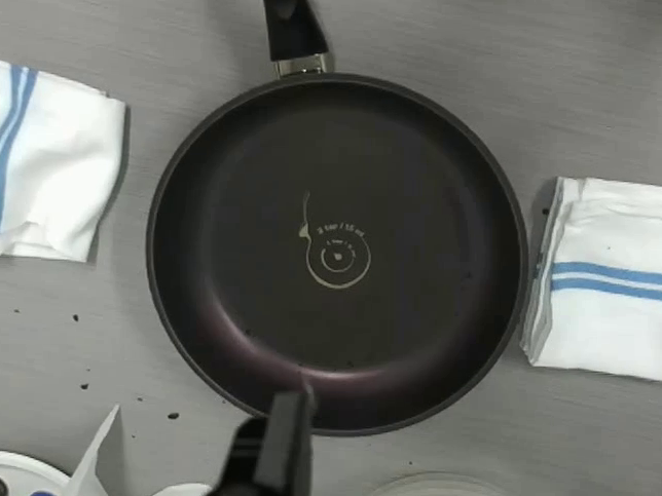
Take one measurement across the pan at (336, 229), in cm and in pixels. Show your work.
Real size ≈ 30.0 cm
Opposite edges: (199, 125), (474, 383)
Size in the image = √((474 - 199)² + (383 - 125)²) = 377 px
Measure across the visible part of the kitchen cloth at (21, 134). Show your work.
Real size ≈ 15.7 cm
Opposite edges: (7, 254), (30, 68)
Size in the image = √((30 - 7)² + (254 - 68)²) = 187 px
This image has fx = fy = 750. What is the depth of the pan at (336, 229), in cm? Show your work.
Depth = focal length · real size / size in the image = 750 · 30.0 / 377 = 59.7 cm
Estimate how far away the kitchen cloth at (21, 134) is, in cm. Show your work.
Depth = focal length · real size / size in the image = 750 · 15.7 / 187 = 63.0 cm
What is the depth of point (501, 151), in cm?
61.0
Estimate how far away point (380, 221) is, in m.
0.630
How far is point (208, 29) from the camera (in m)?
0.593
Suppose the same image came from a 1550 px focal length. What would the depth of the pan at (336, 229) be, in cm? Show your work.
Depth = focal length · real size / size in the image = 1550 · 30.0 / 377 = 123.3 cm
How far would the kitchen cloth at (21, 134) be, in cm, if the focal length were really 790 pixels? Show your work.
Depth = focal length · real size / size in the image = 790 · 15.7 / 187 = 66.3 cm
